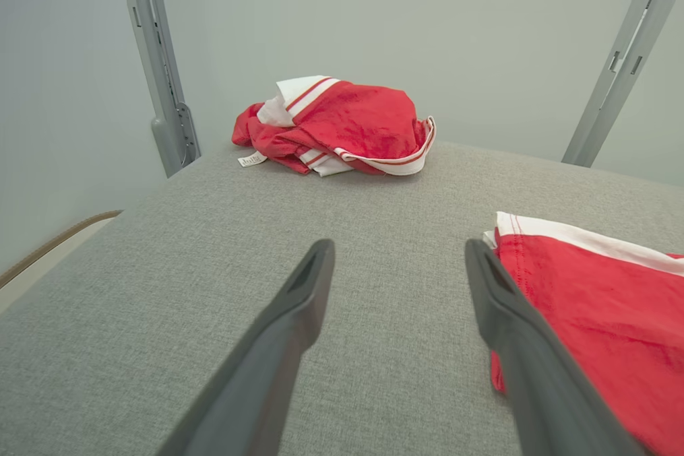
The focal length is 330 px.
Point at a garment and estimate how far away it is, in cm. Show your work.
Pixel: (335, 126)
Endpoints: (326, 174), (343, 81)
Span in the image = √((343 - 326)² + (174 - 81)²) = 95 px
Real span ≈ 10.1 cm
Depth = focal length × real span / span in the image = 330 × 10.1 / 95 = 35.1 cm
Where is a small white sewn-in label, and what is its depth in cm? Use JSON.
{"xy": [255, 159], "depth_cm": 38.5}
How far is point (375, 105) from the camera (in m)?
0.35
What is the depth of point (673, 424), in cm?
17.2
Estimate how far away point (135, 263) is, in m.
0.25
